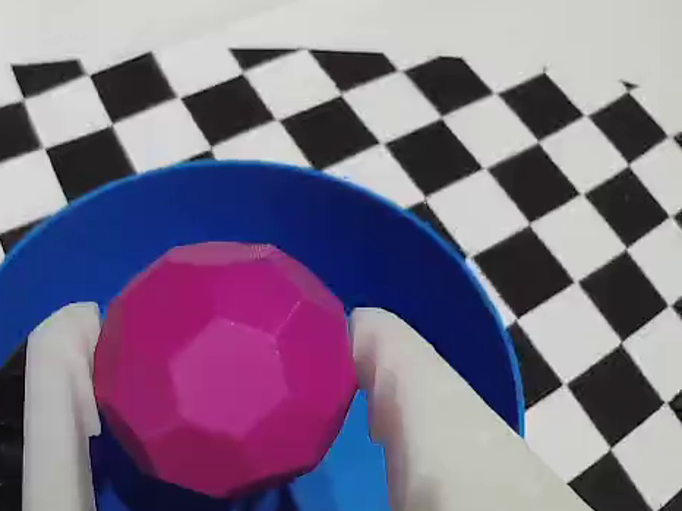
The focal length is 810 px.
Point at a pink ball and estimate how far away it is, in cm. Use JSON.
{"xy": [224, 368], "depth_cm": 10.0}
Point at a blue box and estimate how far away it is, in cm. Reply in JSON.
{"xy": [188, 223], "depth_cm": 16.8}
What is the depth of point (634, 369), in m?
0.17
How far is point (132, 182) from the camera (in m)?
0.15
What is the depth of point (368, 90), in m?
0.22
